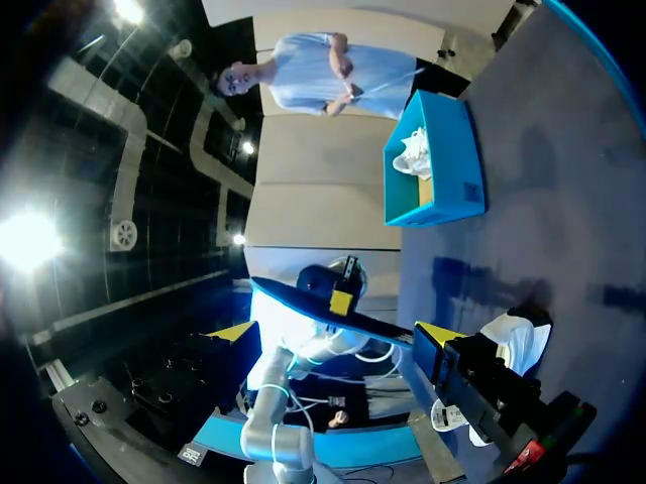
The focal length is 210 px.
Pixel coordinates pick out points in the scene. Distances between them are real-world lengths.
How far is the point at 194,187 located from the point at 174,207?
62.8cm

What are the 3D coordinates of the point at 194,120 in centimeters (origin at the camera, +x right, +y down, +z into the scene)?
(-271.3, -242.2, 279.6)

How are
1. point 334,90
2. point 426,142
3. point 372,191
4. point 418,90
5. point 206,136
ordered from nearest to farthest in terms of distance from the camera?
point 418,90, point 426,142, point 334,90, point 372,191, point 206,136

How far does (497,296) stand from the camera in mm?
333

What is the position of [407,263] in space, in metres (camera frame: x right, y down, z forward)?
(0.300, 0.067, 0.877)

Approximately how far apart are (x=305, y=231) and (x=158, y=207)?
2.755m

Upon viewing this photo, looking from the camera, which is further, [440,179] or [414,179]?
[414,179]

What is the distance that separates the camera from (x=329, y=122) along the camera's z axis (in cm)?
199.8

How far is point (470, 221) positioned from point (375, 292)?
1765 mm

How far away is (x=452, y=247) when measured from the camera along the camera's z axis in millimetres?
523

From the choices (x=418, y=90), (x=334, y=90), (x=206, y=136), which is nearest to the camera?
(x=418, y=90)

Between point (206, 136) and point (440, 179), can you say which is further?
point (206, 136)

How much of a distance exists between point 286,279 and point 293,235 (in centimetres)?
45.9

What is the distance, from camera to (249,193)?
16.052ft

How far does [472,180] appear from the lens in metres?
0.376

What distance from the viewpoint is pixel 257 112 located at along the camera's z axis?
396.1 cm

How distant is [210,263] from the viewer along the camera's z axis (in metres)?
3.944

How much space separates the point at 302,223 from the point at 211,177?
3.166 m

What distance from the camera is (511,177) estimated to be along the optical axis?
28.8cm

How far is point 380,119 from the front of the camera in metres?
2.000

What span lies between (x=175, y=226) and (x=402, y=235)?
3.756 metres

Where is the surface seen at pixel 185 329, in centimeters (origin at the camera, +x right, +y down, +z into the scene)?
(-292.2, 156.0, 309.0)

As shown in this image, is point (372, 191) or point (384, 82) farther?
point (372, 191)
